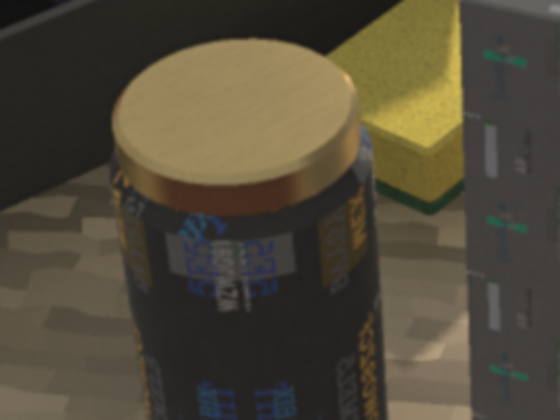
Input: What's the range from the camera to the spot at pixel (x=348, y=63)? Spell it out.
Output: Eighty-seven centimetres.
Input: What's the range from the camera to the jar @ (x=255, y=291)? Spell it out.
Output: Sixty-four centimetres.
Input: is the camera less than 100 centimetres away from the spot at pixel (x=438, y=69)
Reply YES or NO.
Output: YES.
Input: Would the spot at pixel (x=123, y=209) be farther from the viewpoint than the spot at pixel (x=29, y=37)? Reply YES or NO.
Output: NO.
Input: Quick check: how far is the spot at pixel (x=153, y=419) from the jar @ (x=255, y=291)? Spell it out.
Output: Eight centimetres.
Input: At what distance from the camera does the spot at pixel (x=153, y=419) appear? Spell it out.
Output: Seventy centimetres.
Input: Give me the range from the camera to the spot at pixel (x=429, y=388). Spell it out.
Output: Seventy-seven centimetres.
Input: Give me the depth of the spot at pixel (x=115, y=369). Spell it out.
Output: Seventy-nine centimetres.
